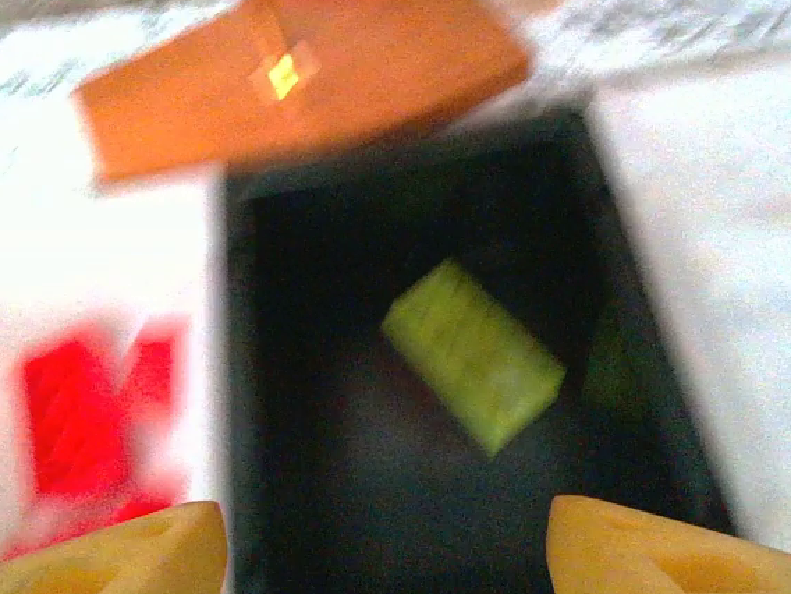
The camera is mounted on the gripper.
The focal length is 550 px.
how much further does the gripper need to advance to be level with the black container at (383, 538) 3.0 inches
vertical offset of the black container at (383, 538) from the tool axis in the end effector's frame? down by 3.4 inches
